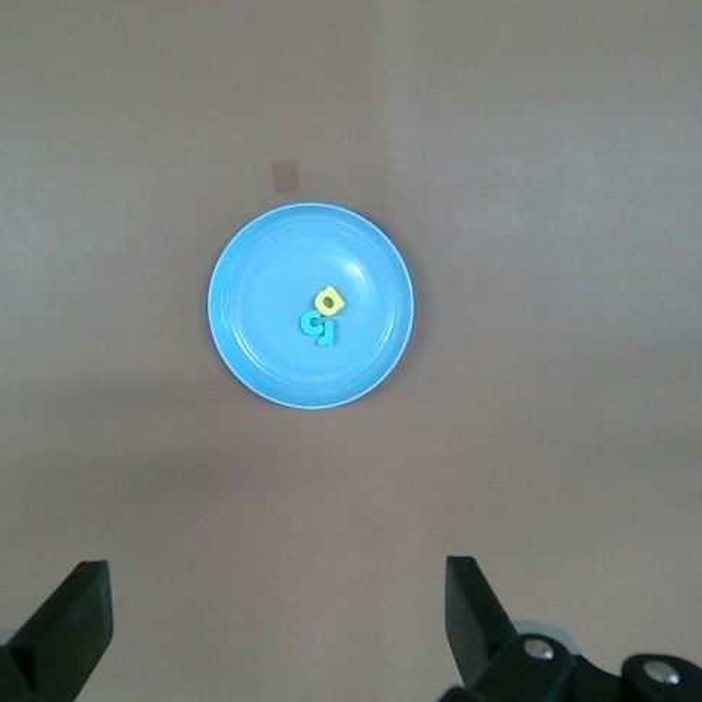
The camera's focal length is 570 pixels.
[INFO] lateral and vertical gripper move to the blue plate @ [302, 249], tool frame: 0.6 cm to the left, 13.3 cm up
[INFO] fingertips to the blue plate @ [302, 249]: 42.3 cm
